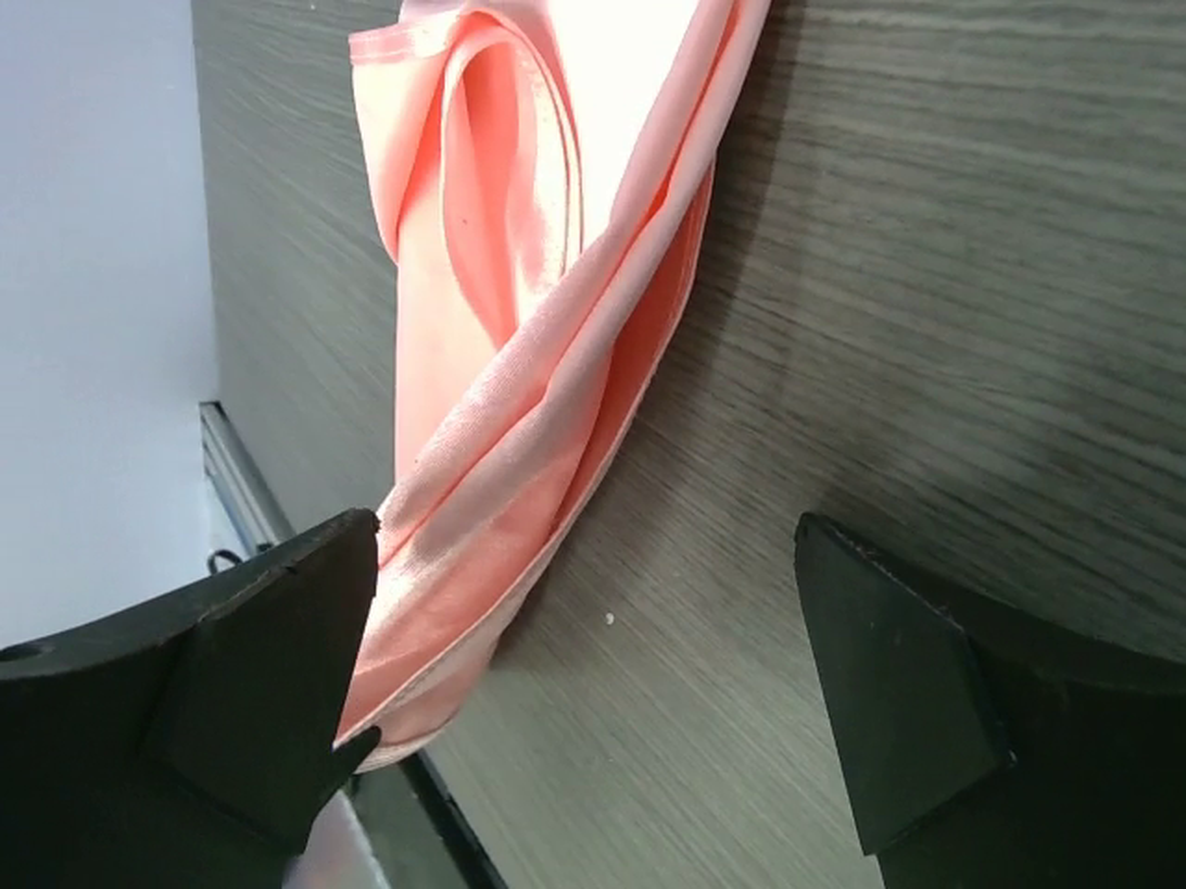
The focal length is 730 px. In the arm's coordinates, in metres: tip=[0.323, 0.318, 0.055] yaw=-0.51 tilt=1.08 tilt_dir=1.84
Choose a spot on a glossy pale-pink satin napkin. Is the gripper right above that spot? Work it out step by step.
Glossy pale-pink satin napkin: at (542, 134)
Going straight down, the gripper lands at: (717, 499)
Gap right in the picture ≈ -0.054 m
Gap up in the picture ≈ 0.089 m
Picture right, in the arm's axes = (cos(yaw), sin(yaw)) = (cos(-0.51), sin(-0.51)) = (0.873, -0.488)
Picture up, in the arm's axes = (-sin(yaw), cos(yaw)) = (0.488, 0.873)
Move = gap right * picture right + gap up * picture up = -0.054 * (0.873, -0.488) + 0.089 * (0.488, 0.873) = (-0.004, 0.104) m
Goal = tip + move = (0.323, 0.318) + (-0.004, 0.104) = (0.319, 0.422) m
Length of the move = sqrt((-0.004)^2 + 0.104^2) = 0.104 m
Lined up (within 0.02 m)? 0.104 >= 0.02, so no
